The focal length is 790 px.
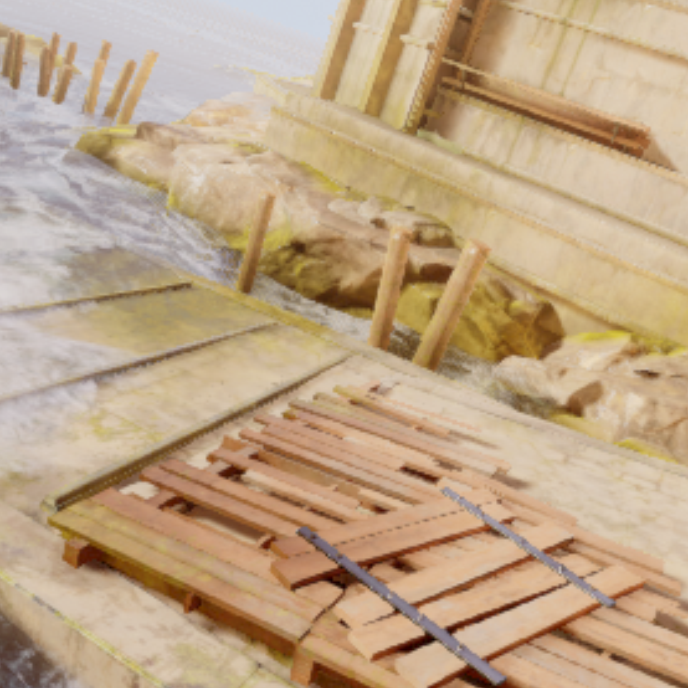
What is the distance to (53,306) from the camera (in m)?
10.2

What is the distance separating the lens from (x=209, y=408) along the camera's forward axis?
879cm

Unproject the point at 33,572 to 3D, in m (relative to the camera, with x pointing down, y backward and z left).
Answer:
(1.55, -5.75, 2.13)

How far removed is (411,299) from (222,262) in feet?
12.3

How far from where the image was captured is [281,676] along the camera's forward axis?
5.46 metres

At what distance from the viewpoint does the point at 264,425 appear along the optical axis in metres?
8.76

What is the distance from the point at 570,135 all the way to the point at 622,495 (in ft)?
30.7

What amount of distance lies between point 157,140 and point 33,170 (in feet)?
11.4

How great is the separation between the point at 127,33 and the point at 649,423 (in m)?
65.2

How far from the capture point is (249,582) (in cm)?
572

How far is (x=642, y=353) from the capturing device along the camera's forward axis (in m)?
13.1

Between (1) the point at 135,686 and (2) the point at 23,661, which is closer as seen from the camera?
(1) the point at 135,686

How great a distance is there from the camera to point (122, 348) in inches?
380

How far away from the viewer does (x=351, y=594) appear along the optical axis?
5.85 metres

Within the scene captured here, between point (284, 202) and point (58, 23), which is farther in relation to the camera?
point (58, 23)

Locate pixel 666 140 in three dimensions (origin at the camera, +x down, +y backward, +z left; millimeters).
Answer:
(-4000, -14902, -6288)

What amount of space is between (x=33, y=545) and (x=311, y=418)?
343cm

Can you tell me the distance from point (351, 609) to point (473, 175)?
1130 cm

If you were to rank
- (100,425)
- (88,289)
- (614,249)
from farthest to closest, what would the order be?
(614,249) > (88,289) > (100,425)

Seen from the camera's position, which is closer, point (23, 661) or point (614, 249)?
point (23, 661)

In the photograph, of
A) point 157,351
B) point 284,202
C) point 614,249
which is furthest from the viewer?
point 284,202

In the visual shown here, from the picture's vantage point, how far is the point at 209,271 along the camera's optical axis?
15.2m

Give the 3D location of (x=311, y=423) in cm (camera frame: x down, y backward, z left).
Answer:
(81, -870, 33)
